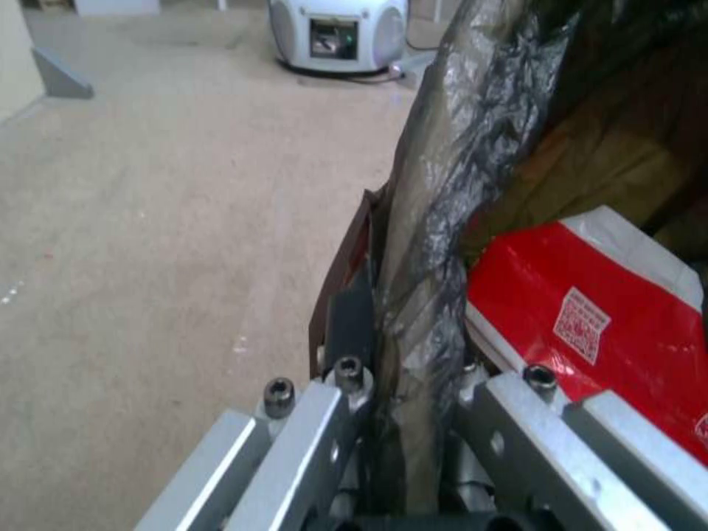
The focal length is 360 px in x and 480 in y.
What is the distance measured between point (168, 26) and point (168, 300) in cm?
136.2

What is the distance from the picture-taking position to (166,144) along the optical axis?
87.2cm

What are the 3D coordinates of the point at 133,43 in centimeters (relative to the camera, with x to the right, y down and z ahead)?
(-83.5, -64.4, 135.2)

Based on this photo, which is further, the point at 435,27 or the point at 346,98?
the point at 435,27

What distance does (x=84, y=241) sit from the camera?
2.068 feet

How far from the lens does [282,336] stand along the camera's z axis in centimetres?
52.5

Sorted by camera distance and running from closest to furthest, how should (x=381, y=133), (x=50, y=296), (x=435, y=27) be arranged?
(x=50, y=296) < (x=381, y=133) < (x=435, y=27)

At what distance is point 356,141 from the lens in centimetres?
93.7

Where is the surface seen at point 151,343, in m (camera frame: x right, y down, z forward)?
(-0.283, 0.078, 0.502)

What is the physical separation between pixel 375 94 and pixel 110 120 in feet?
2.468

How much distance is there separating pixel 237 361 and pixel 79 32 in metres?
1.525

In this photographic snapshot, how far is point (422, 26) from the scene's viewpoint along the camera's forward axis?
1.767m

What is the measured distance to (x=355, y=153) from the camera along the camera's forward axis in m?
0.895

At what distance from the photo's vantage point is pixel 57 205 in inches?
27.23

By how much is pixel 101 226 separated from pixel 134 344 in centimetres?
26.3

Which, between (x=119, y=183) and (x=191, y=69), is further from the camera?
(x=191, y=69)

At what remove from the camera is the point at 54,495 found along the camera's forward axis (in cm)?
37.2

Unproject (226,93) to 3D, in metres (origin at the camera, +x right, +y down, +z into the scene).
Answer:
(-0.390, -0.405, 1.101)

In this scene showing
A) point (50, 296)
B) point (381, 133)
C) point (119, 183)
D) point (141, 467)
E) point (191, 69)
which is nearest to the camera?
point (141, 467)

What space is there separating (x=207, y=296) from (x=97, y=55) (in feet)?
3.679

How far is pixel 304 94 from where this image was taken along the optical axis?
1.118 metres

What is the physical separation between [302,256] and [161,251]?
0.804 ft

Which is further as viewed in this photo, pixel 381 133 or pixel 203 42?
pixel 203 42
